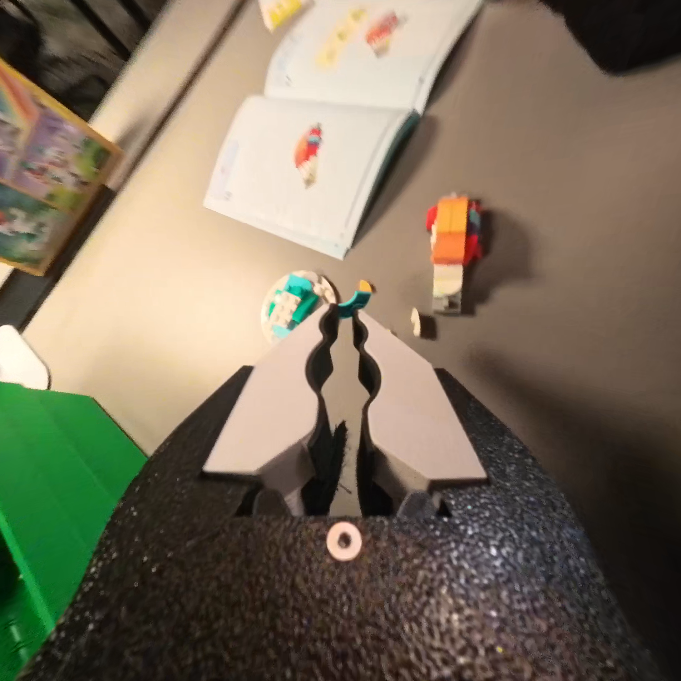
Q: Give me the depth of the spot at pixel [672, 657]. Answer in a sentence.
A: Along the camera's viewing axis, the spot at pixel [672, 657] is 11.7 cm out.
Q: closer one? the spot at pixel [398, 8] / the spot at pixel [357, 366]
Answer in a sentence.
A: The nearer to the camera, of the spot at pixel [398, 8] and the spot at pixel [357, 366], is the spot at pixel [357, 366].
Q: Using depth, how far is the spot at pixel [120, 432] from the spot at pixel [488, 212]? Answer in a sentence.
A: The vector from the spot at pixel [120, 432] to the spot at pixel [488, 212] has a length of 33.8 cm.
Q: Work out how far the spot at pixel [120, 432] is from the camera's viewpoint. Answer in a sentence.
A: The spot at pixel [120, 432] sits 25.1 cm from the camera.
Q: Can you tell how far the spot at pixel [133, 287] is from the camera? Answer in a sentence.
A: The range from the camera to the spot at pixel [133, 287] is 30.4 cm.
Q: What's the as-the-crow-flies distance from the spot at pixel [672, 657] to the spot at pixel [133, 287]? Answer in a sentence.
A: The spot at pixel [672, 657] and the spot at pixel [133, 287] sit about 44.0 cm from each other.
